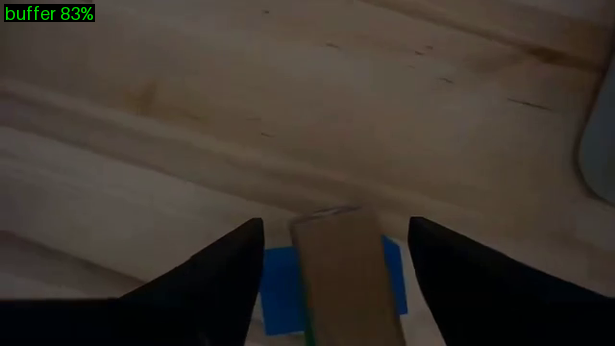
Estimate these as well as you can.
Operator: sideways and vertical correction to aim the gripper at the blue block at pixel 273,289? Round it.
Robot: Move the gripper 0.02 m left and 0.03 m down.
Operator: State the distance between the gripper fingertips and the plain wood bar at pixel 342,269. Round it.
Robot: Estimated at 0.02 m.
